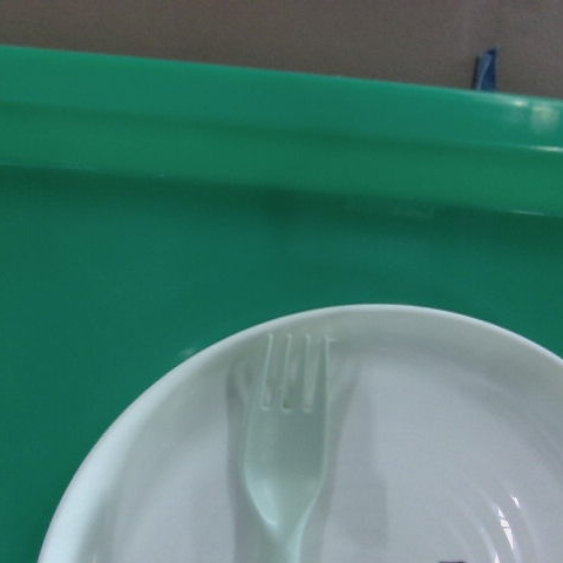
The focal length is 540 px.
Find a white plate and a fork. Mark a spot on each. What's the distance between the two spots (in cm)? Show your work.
White plate: at (477, 450), depth ≈ 16.2 cm
Fork: at (283, 463), depth ≈ 15.8 cm
Offset across the image ≈ 5.8 cm
Depth offset = 16.2 − 15.8 = 0.4 cm
Distance = √(offset across the image² + depth offset²) = √(5.8² + 0.4²) = 5.8 cm
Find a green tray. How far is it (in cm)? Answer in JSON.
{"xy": [89, 216], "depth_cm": 16.5}
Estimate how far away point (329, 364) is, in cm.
15.7
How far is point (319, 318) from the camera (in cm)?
15.2
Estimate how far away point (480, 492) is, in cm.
16.2
